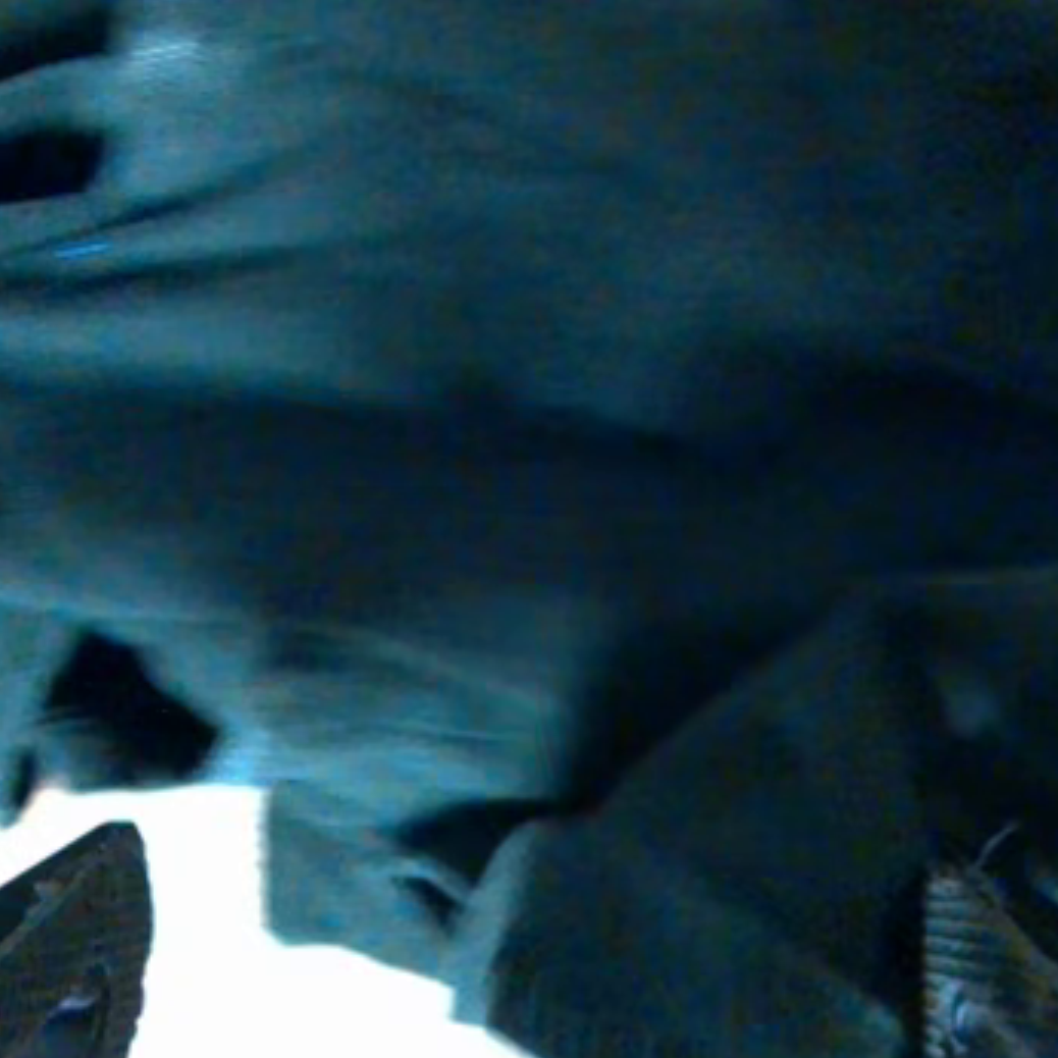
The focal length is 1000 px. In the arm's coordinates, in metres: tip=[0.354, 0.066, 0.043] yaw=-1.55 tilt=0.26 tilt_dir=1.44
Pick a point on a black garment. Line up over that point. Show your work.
Black garment: at (506, 466)
Where the gripper would land: (624, 640)
Error right in the image: about -0.013 m
Error up in the image: about 0.030 m
Image right, in the arm's axes = (cos(yaw), sin(yaw)) = (cos(-1.55), sin(-1.55)) = (0.021, -1.000)
Image up, in the arm's axes = (-sin(yaw), cos(yaw)) = (1.000, 0.021)
Move = error right * image right + error up * image up = -0.013 * (0.021, -1.000) + 0.030 * (1.000, 0.021) = (0.030, 0.014) m
Goal = tip + move = (0.354, 0.066) + (0.030, 0.014) = (0.384, 0.080) m
Distance to move = sqrt(0.030^2 + 0.014^2) = 0.033 m
Lined up before the move (within 0.02 m)? 0.033 >= 0.02, so no
